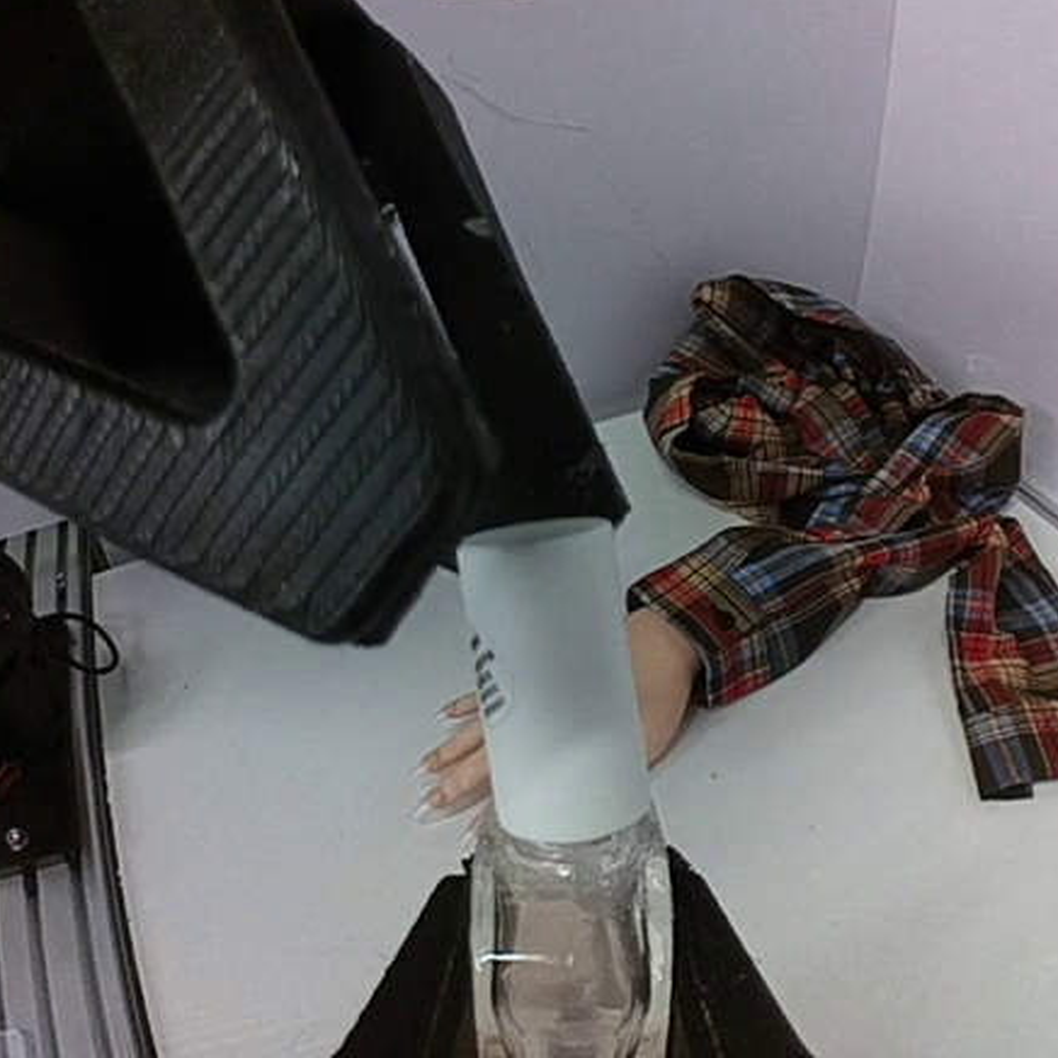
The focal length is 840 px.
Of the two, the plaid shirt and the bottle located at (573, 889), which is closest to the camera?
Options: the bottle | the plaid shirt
the bottle
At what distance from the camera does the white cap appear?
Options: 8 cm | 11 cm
8 cm
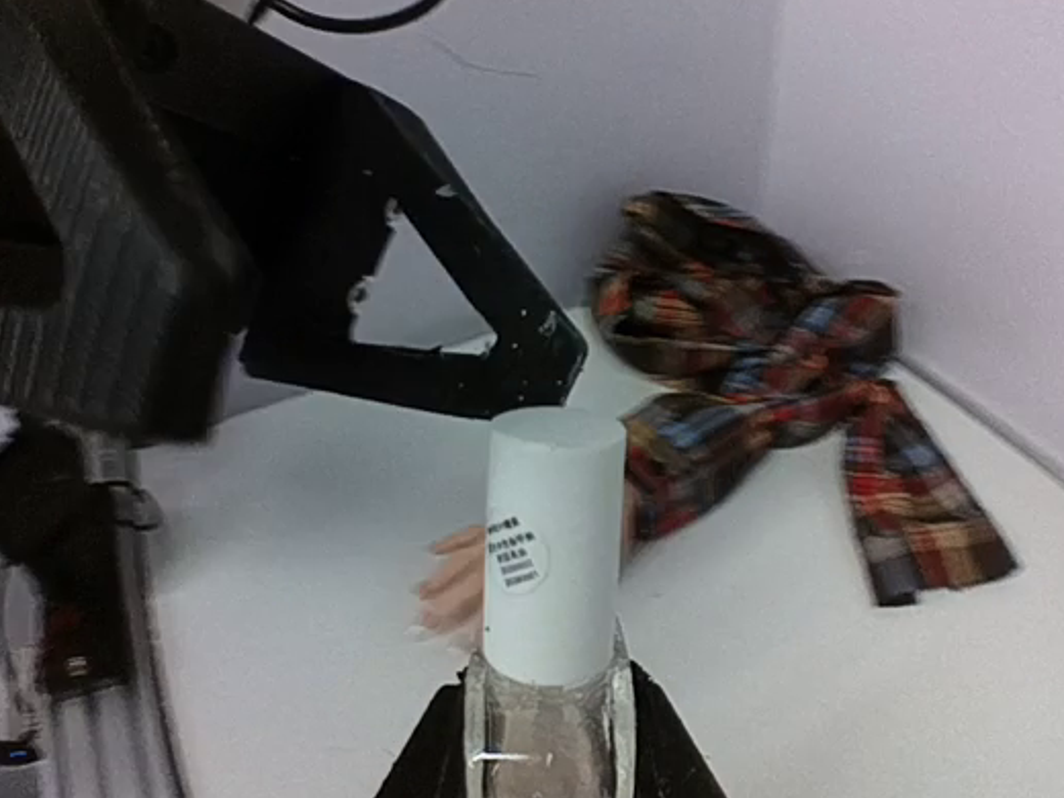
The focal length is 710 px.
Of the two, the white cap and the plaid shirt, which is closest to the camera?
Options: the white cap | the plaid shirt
the white cap
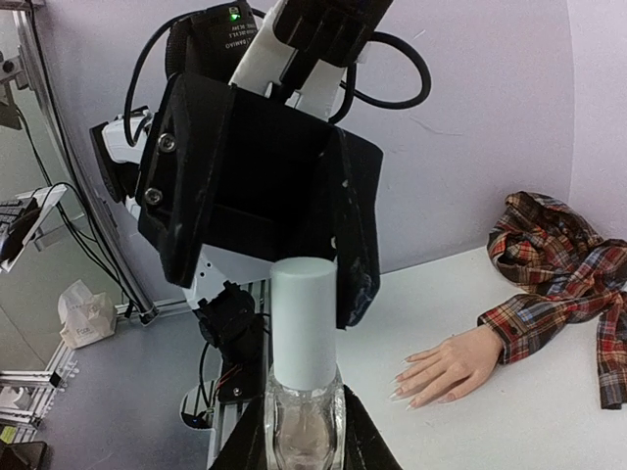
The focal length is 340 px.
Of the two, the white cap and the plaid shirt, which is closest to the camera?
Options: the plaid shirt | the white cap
the white cap
